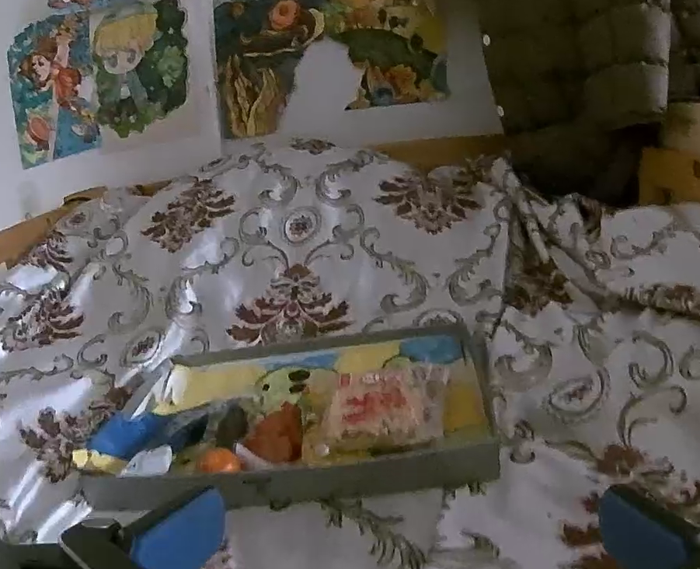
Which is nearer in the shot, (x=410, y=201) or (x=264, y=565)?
(x=264, y=565)

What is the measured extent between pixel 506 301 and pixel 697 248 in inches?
9.95

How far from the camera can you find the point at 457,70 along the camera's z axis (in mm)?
1294

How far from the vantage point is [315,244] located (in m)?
0.87

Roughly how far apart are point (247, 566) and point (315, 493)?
8.1 centimetres

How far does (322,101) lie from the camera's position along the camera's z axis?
1.32 m

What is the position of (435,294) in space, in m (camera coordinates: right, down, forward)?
(0.114, 0.013, 0.776)

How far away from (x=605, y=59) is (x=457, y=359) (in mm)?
514

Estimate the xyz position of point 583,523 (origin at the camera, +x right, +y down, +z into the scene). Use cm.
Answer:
(15.5, 15.8, 34.3)

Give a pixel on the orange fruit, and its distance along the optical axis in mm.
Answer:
[219, 460], 444 mm

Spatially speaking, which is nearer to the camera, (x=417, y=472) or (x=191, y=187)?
(x=417, y=472)

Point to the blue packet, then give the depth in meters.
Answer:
(124,435), 0.533 meters

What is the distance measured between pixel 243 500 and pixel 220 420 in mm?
101

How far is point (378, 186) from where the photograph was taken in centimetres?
94.5

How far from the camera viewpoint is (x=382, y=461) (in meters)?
0.42

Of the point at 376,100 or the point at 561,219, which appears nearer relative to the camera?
the point at 561,219

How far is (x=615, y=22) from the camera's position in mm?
730

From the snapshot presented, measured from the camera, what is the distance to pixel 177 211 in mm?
959

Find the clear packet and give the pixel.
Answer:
[385, 408]

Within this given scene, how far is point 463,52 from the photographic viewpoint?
128.0 centimetres
